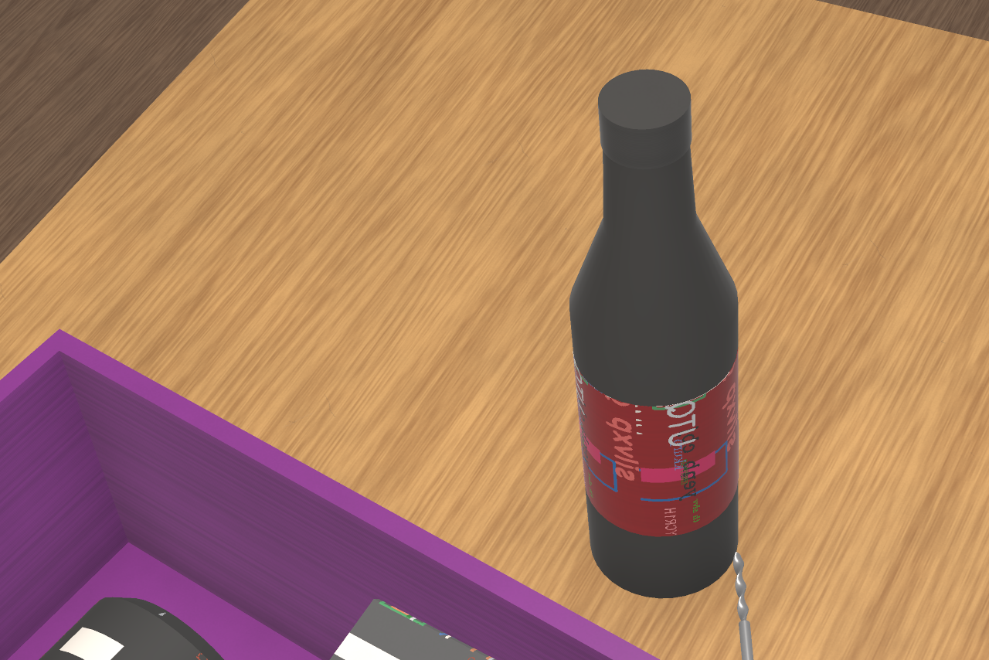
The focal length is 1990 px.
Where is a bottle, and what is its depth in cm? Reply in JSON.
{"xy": [656, 355], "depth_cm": 68.6}
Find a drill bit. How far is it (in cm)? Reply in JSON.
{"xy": [742, 610], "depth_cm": 77.6}
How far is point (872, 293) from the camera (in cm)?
89.1
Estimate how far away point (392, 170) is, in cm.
97.8
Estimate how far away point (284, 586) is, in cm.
75.4
